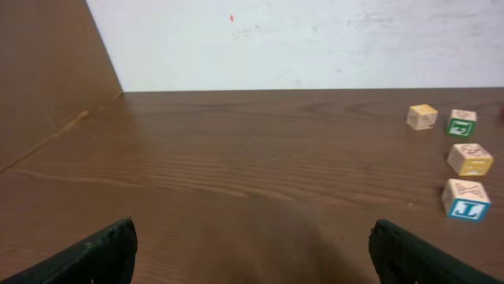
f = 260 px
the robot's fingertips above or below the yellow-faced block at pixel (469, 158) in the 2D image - Below
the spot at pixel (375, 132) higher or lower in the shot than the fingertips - Higher
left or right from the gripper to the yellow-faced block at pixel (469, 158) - Right
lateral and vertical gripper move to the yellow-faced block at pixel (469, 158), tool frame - 26.4 cm right / 8.2 cm down
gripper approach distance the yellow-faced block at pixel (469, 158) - 19.8 cm
